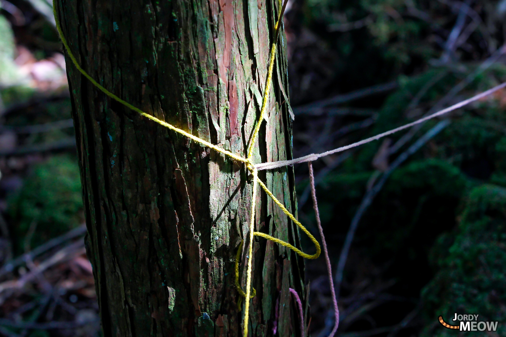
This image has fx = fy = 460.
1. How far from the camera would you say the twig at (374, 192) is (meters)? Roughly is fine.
around 0.78 meters
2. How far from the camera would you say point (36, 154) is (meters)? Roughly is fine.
around 1.16 meters
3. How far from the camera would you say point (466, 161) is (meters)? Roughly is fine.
around 0.78 meters
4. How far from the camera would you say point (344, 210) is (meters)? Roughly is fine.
around 0.83 meters
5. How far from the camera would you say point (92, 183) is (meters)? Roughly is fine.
around 0.40 meters
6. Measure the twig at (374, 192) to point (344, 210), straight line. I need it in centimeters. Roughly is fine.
around 7 centimeters
